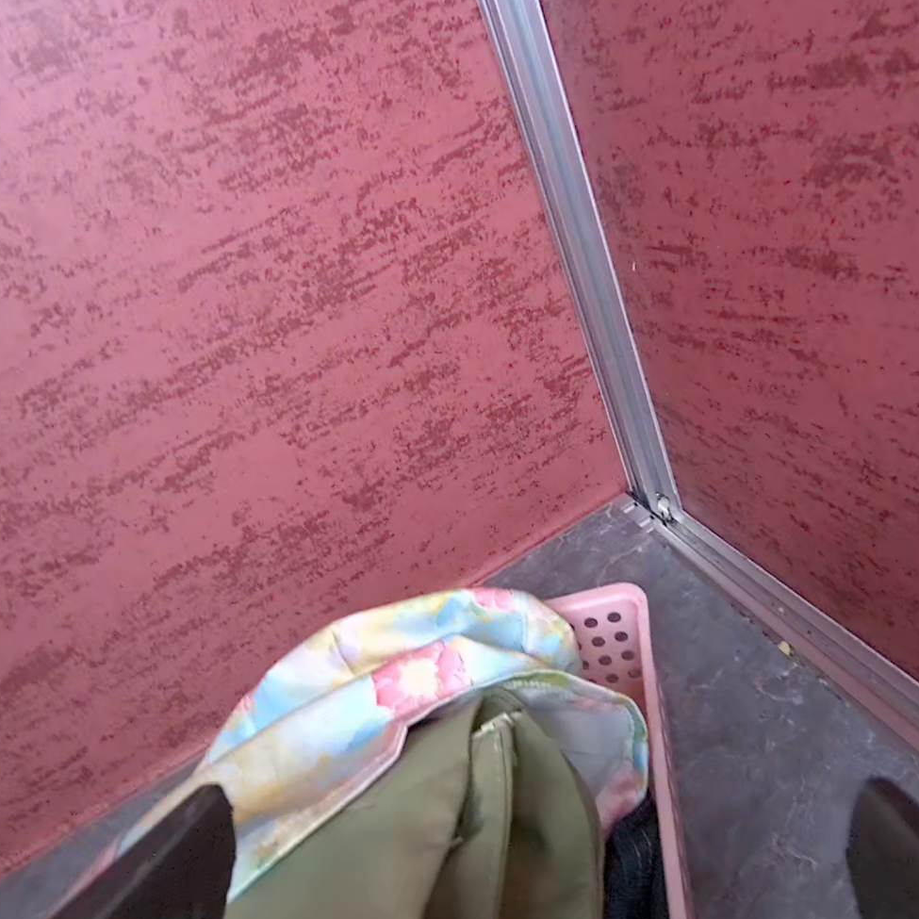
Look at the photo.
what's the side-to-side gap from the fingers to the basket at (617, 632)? right 0.048 meters
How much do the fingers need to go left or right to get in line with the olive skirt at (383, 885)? left 0.049 meters
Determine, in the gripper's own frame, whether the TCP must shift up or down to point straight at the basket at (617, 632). down
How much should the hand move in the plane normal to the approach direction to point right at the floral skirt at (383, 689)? left 0.080 meters, down 0.159 meters
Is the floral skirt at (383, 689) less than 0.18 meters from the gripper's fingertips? no
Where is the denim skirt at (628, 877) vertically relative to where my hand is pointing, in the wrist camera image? down 0.164 meters
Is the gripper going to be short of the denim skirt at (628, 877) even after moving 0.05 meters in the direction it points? yes
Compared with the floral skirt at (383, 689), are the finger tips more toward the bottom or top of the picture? bottom
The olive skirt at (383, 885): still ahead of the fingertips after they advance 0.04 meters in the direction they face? yes
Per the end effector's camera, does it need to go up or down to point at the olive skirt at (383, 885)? down
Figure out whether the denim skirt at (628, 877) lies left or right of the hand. right
